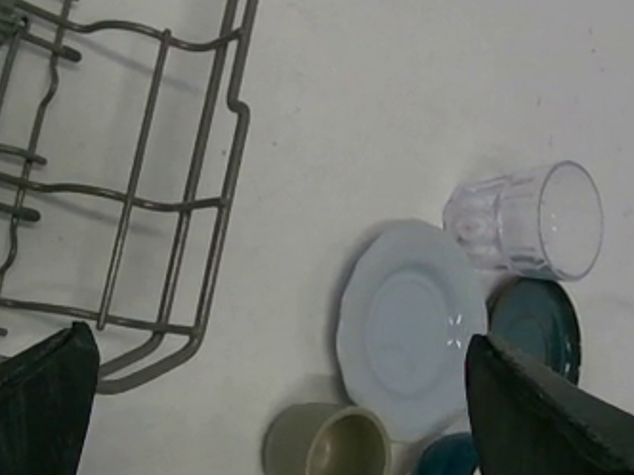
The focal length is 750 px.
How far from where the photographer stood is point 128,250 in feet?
1.312

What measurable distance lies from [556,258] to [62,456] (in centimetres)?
43.9

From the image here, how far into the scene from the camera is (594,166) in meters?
0.711

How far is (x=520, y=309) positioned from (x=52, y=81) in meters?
0.410

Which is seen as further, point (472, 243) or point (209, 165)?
point (472, 243)

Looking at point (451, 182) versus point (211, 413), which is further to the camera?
point (451, 182)

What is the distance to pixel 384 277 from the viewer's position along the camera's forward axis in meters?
0.510

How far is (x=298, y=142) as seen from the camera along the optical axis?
478 millimetres

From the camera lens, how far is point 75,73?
383mm

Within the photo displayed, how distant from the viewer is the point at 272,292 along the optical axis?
1.510 feet

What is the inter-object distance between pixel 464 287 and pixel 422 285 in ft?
0.129

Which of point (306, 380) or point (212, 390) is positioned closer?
point (212, 390)

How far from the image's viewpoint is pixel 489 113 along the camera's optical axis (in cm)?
60.7

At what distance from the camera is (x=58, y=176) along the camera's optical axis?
37.5cm

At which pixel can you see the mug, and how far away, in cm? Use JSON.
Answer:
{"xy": [329, 462], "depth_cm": 46.7}

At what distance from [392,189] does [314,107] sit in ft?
0.284

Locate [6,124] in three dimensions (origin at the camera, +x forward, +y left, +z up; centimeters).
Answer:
(35.7, 14.9, 5.4)

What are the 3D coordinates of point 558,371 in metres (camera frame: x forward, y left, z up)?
(0.649, -0.210, -0.116)
